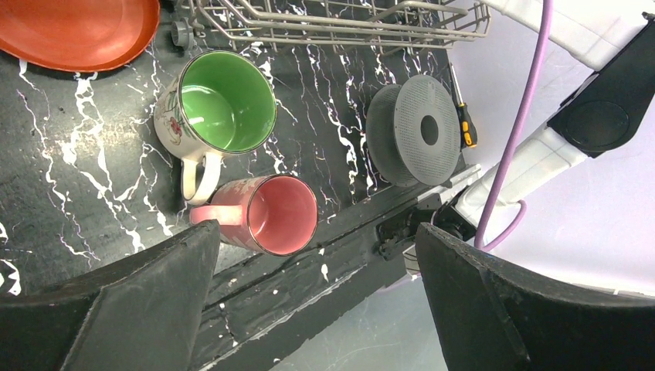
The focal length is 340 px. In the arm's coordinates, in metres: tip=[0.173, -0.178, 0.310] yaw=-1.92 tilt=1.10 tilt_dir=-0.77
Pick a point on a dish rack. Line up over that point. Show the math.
Dish rack: pixel (383, 30)
Spot straight below the gripper: (156, 218)
Error right in the image ≈ 0.220 m
Error up in the image ≈ 0.234 m
Image right, in the arm's axes = (cos(yaw), sin(yaw)) = (cos(-1.92), sin(-1.92)) = (-0.342, -0.940)
Image up, in the arm's axes = (-sin(yaw), cos(yaw)) = (0.940, -0.342)
Move = error right × image right + error up × image up = 0.220 × (-0.342, -0.940) + 0.234 × (0.940, -0.342) = (0.145, -0.287) m
New position = tip + move = (0.173, -0.178) + (0.145, -0.287) = (0.318, -0.465) m
Distance to move = √(0.145² + (-0.287)²) = 0.322 m
Lined up before the move (within 0.02 m)? 0.322 ≥ 0.02, so no
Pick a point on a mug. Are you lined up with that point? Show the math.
Mug: pixel (215, 107)
Spot straight below the gripper: (156, 218)
Error right in the image ≈ 0.057 m
Error up in the image ≈ 0.135 m
Image right, in the arm's axes = (cos(yaw), sin(yaw)) = (cos(-1.92), sin(-1.92)) = (-0.342, -0.940)
Image up, in the arm's axes = (-sin(yaw), cos(yaw)) = (0.940, -0.342)
Move = error right × image right + error up × image up = 0.057 × (-0.342, -0.940) + 0.135 × (0.940, -0.342) = (0.107, -0.100) m
New position = tip + move = (0.173, -0.178) + (0.107, -0.100) = (0.280, -0.278) m
Distance to move = √(0.107² + (-0.100)²) = 0.146 m
Lined up (within 0.02 m)? 0.146 ≥ 0.02, so no
